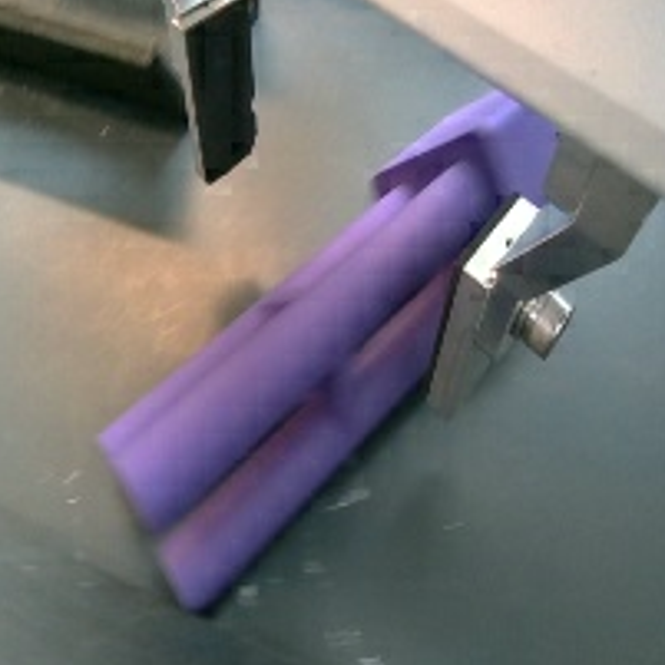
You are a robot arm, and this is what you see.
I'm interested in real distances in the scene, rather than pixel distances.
Going straight from the spot at pixel <130, 286> to the spot at pixel <18, 84> covers 11.4 cm.
Along the depth axis, the spot at pixel <140, 329> lies beyond the spot at pixel <630, 31> by 10.1 cm.
The range from the camera to the spot at pixel <130, 286> is 17.5 cm.
Judging by eye, the spot at pixel <18, 84> is 22.6 cm from the camera.
The estimated depth of the spot at pixel <468, 531> from the camera is 14.3 cm.
The camera sees the spot at pixel <358, 160> at a depth of 21.8 cm.
The depth of the spot at pixel <663, 236> is 21.0 cm.
